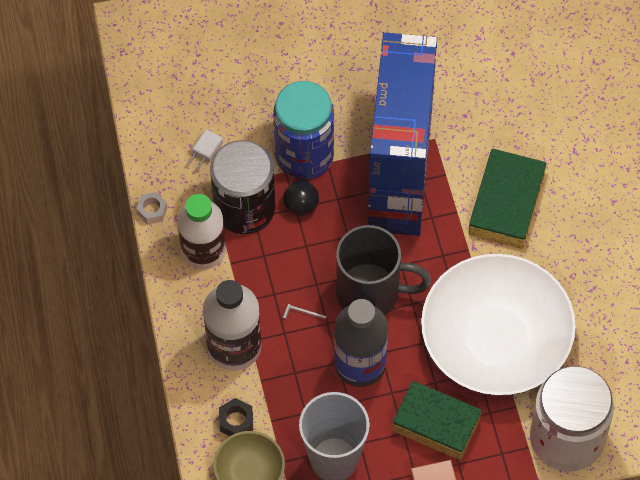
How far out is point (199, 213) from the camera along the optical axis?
289.1 centimetres

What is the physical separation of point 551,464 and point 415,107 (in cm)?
43.5

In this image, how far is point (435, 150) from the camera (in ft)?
10.030

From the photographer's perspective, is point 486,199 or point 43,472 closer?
point 486,199

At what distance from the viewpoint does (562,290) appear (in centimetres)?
292.8

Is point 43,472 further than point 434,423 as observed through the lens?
Yes

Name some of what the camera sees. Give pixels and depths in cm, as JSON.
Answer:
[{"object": "box", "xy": [401, 132], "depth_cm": 283.8}, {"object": "nut", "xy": [231, 409], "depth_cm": 290.2}]

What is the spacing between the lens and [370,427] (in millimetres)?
2904

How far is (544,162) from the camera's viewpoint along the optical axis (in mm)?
3013

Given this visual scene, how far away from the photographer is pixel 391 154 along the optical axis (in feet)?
9.271

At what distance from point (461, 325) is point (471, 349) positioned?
32mm

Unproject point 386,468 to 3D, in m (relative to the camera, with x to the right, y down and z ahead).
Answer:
(0.076, 0.262, 2.882)

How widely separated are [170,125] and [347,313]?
395mm

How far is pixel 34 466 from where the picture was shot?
3.541 metres

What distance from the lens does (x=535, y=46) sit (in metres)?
3.119

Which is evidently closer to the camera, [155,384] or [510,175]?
[510,175]

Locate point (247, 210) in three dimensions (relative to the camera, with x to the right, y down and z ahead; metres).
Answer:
(-0.085, -0.035, 2.947)

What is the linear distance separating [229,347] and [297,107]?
295 millimetres
